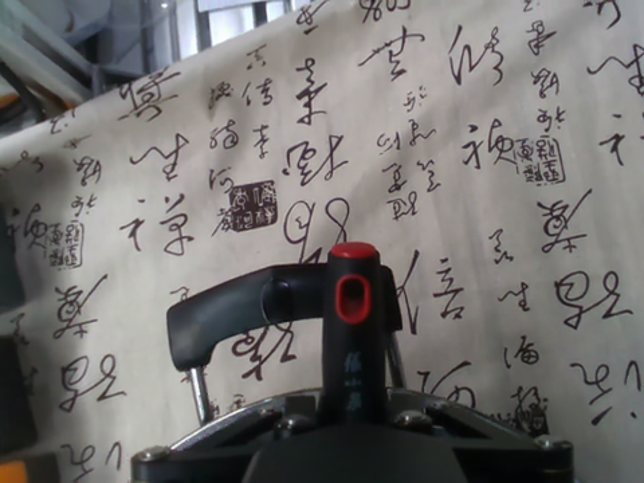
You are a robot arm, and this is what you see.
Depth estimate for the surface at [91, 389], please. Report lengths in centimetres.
Somewhere near 40.4 cm.

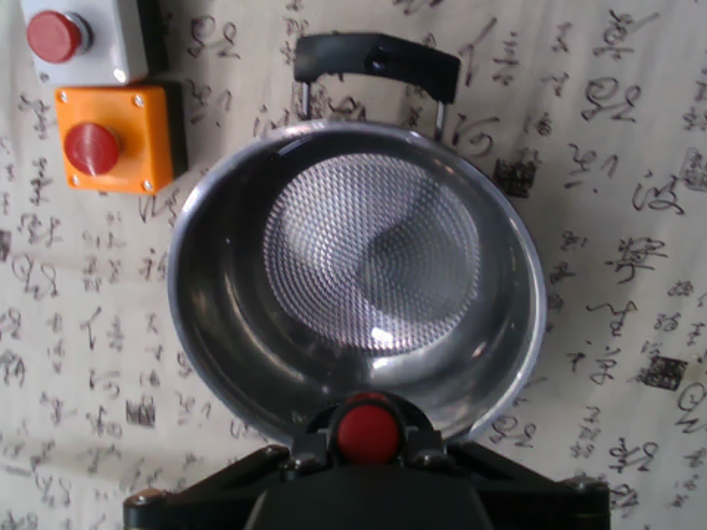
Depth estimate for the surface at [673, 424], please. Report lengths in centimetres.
Somewhere near 47.4 cm.

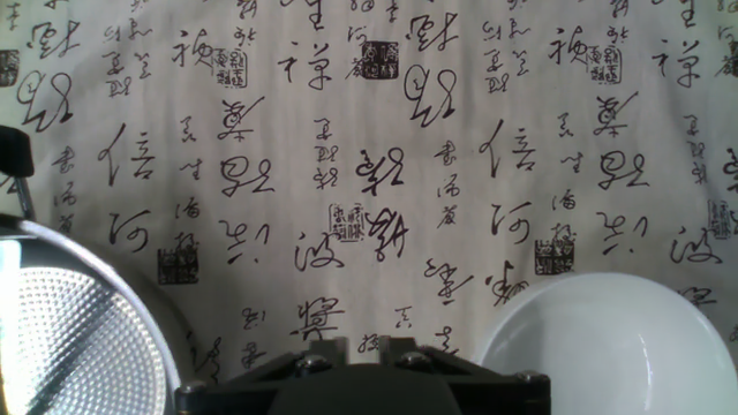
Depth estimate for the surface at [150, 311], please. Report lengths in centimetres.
Somewhere near 32.8 cm.

